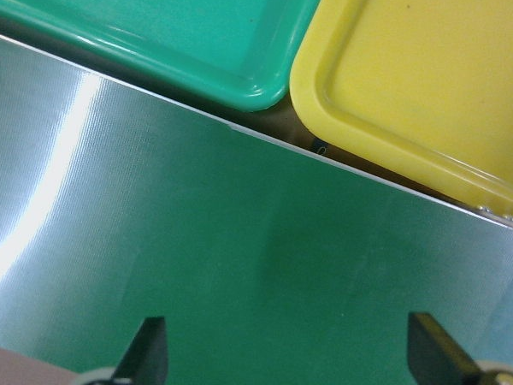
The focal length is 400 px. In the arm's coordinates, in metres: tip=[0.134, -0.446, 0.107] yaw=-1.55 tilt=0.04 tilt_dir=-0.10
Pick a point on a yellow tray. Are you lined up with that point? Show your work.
Yellow tray: pixel (409, 72)
Spot straight below the gripper: (277, 286)
Error right in the picture ≈ 0.090 m
Error up in the picture ≈ 0.117 m
Picture right, in the arm's axes = (cos(yaw), sin(yaw)) = (cos(-1.55), sin(-1.55)) = (0.021, -1.000)
Picture up, in the arm's axes = (-sin(yaw), cos(yaw)) = (1.000, 0.021)
Move = error right × picture right + error up × picture up = 0.090 × (0.021, -1.000) + 0.117 × (1.000, 0.021) = (0.119, -0.088) m
Goal = tip + move = (0.134, -0.446) + (0.119, -0.088) = (0.253, -0.534) m
Distance to move = √(0.119² + (-0.088)²) = 0.148 m
Lined up (within 0.02 m)? 0.148 ≥ 0.02, so no
